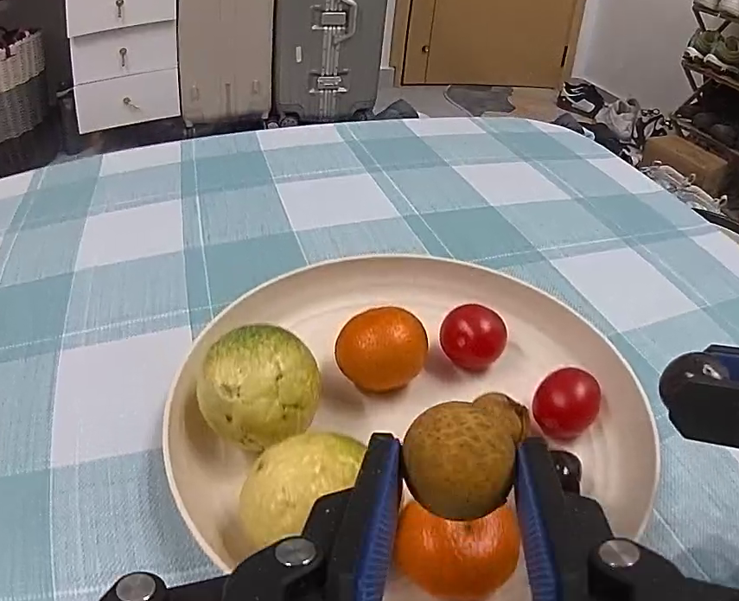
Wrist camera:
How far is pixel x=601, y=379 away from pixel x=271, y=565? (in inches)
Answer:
about 8.7 inches
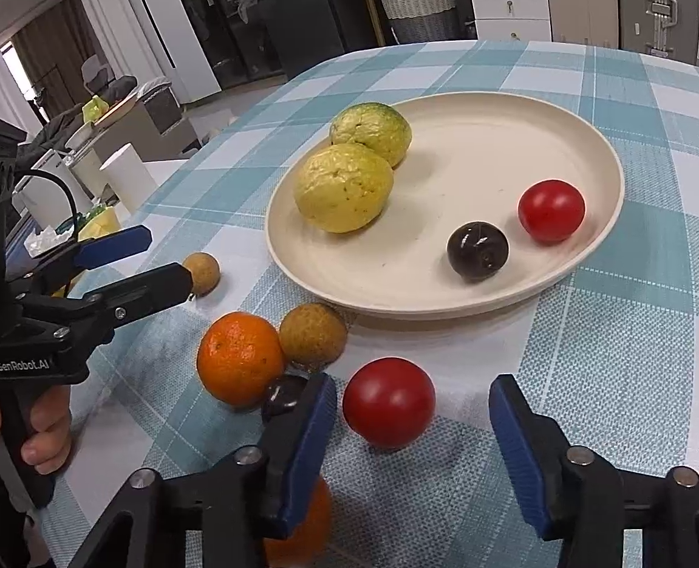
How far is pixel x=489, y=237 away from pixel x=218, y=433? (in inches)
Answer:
about 6.1 inches
